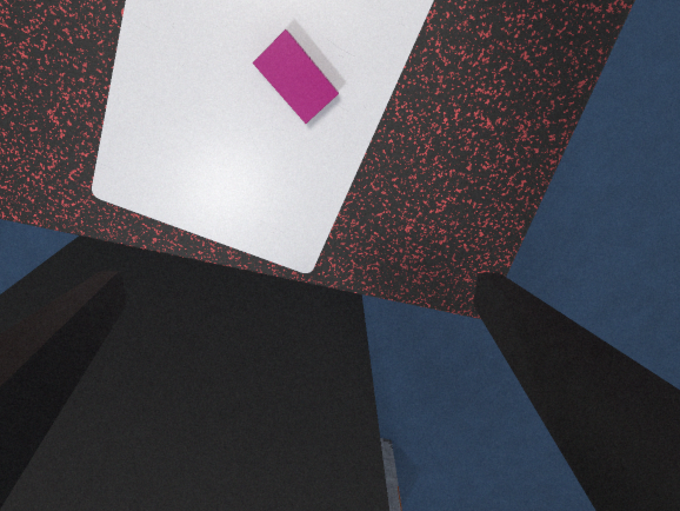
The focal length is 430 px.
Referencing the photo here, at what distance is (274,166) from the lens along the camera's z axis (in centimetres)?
34.1

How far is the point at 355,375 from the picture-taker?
0.812 metres

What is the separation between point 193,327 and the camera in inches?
31.85

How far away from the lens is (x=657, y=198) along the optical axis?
115.7 centimetres

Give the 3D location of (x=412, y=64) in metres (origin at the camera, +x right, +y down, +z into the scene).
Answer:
(0.052, -0.141, 0.312)

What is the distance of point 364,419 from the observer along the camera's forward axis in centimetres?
72.1

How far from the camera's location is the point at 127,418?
60.3 cm

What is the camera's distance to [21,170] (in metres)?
0.338

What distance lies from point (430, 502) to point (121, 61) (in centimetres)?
182.2

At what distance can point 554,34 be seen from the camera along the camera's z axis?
0.306 meters

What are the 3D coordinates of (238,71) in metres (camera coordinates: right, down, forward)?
(-0.077, -0.138, 0.308)

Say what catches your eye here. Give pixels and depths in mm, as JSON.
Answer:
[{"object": "block", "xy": [295, 77], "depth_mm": 295}]

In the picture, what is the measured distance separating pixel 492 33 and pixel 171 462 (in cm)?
60.5
